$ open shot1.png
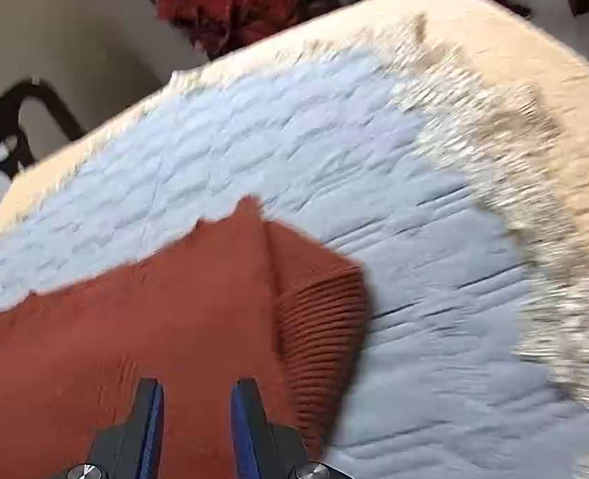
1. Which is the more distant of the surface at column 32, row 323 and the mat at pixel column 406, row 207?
the surface at column 32, row 323
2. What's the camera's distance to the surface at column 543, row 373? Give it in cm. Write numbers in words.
thirteen centimetres
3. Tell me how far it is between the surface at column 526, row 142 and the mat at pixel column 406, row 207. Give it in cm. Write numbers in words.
nine centimetres
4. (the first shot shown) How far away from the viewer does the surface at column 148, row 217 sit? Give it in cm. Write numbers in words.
thirty-three centimetres
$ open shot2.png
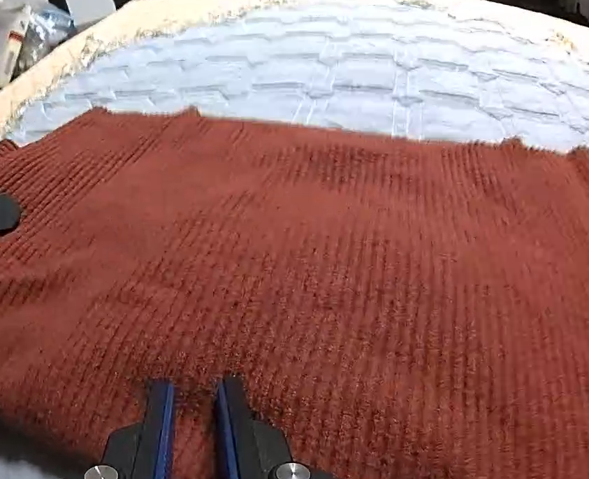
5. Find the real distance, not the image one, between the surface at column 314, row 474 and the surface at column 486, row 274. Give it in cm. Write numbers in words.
nine centimetres
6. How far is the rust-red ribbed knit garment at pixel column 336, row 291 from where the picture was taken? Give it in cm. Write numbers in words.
thirteen centimetres
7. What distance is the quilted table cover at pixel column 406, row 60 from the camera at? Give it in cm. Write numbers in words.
twenty-nine centimetres
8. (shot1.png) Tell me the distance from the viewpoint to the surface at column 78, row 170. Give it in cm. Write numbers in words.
fifty-two centimetres
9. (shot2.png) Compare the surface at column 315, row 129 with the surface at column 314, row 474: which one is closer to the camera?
the surface at column 314, row 474
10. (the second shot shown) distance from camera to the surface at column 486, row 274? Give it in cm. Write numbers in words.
thirteen centimetres
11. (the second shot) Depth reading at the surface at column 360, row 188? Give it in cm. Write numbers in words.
seventeen centimetres
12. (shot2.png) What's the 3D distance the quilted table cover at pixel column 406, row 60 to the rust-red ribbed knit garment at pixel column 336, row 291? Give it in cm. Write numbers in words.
twenty-four centimetres
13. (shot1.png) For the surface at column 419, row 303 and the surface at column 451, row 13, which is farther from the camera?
the surface at column 451, row 13
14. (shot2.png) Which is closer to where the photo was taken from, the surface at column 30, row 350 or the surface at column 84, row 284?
the surface at column 30, row 350
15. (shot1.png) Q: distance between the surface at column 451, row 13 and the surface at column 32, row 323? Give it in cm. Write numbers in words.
forty-nine centimetres
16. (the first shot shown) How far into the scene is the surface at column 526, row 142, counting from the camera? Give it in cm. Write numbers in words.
twenty-one centimetres
